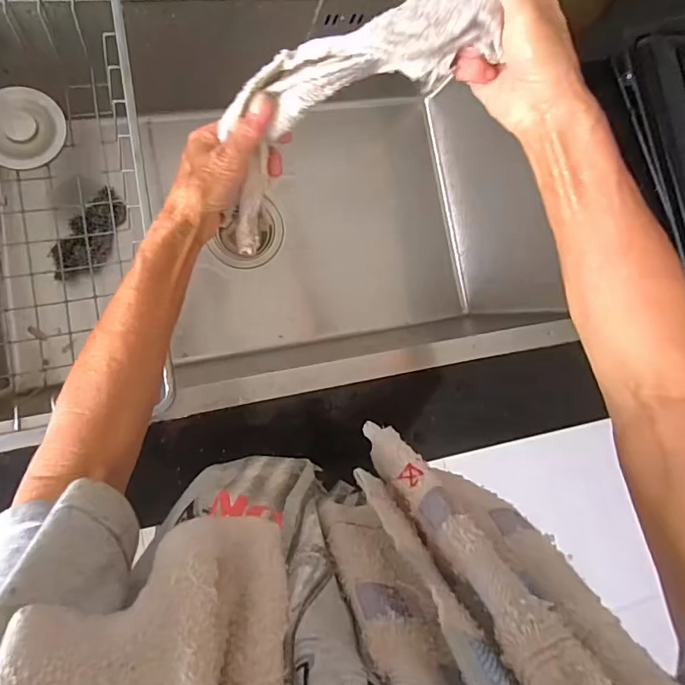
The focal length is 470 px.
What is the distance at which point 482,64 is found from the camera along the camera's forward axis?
0.313 metres

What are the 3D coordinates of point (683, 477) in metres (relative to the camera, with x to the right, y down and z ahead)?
(0.168, 0.064, 0.270)

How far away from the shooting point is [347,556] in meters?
0.279

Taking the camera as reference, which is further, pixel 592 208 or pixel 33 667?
pixel 592 208

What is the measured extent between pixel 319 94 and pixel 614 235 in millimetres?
215

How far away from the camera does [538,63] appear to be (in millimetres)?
289

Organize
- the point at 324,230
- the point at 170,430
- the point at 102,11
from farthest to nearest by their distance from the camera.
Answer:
1. the point at 324,230
2. the point at 170,430
3. the point at 102,11

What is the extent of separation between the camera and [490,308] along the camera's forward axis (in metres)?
0.684

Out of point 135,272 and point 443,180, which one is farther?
point 443,180

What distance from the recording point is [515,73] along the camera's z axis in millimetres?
305

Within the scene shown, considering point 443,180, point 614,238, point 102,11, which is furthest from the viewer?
point 443,180

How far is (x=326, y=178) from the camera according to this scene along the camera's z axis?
3.140 ft

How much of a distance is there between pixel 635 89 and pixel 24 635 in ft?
2.174

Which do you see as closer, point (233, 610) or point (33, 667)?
point (33, 667)

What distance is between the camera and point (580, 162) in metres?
0.301

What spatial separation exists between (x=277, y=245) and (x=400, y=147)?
1.229 feet

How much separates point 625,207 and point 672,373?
0.100m

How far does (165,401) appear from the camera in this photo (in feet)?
1.283

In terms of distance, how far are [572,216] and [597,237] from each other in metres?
0.020

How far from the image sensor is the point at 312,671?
0.681 ft

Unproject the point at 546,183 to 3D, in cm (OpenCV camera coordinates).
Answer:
(13.4, -11.0, 32.2)

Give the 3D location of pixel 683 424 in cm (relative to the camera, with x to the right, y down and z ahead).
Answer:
(18.2, 4.0, 28.7)

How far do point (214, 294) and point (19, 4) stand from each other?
1.883 feet
